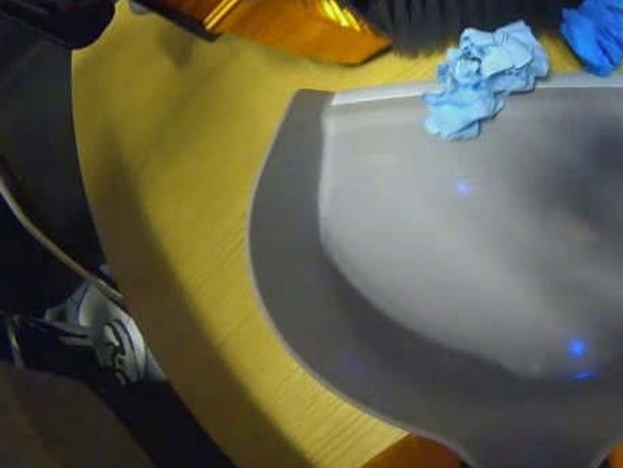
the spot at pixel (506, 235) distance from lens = 15 centimetres
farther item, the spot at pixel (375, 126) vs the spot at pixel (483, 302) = The spot at pixel (375, 126)
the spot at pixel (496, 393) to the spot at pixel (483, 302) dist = 4 centimetres
